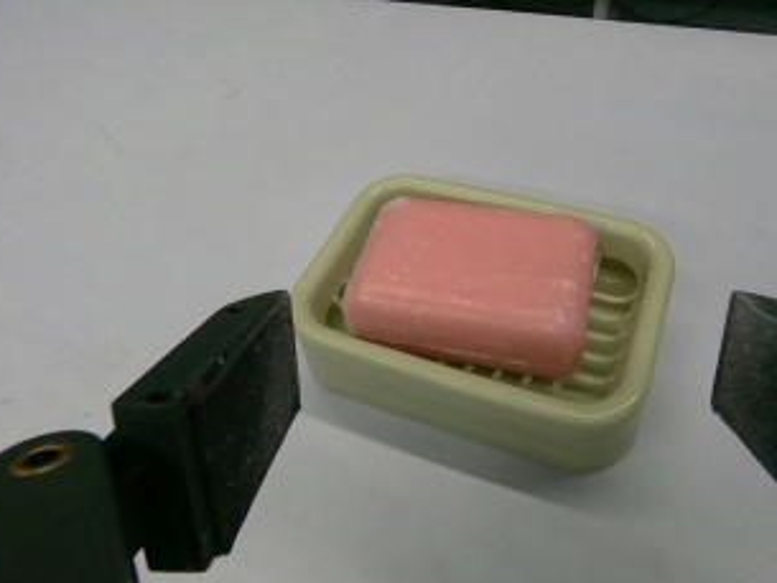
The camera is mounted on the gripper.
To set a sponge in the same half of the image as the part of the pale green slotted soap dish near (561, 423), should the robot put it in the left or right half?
Right.
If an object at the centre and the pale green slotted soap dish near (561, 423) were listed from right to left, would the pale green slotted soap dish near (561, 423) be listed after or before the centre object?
Before.
